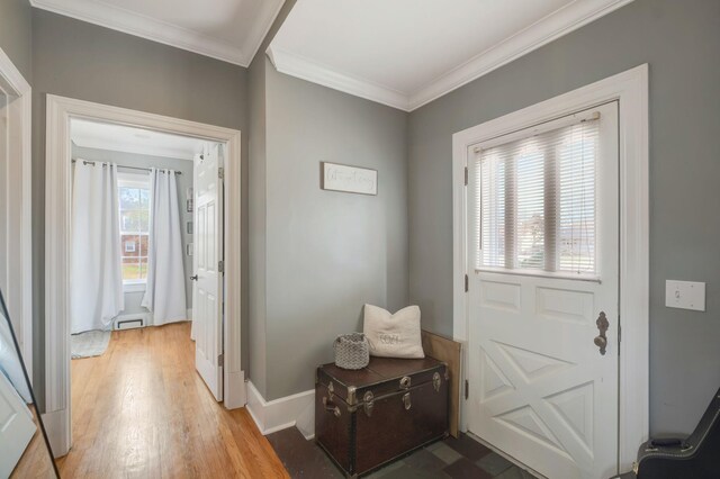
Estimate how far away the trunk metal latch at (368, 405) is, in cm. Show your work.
Opposite edges: (369, 390), (367, 416)
True span ≈ 14.5 cm
Span in pixels = sqrt((369 - 367)^2 + (416 - 390)^2) = 26 px
Focal length ≈ 320 px
Depth = focal length * true span / span in pixels = 320 * 14.5 / 26 = 178.5 cm
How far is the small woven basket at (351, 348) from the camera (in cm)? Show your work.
Opposite edges: (351, 333), (351, 370)
True span ≈ 23.9 cm
Span in pixels = 370 - 333 = 37 px
Depth = focal length * true span / span in pixels = 320 * 23.9 / 37 = 206.7 cm
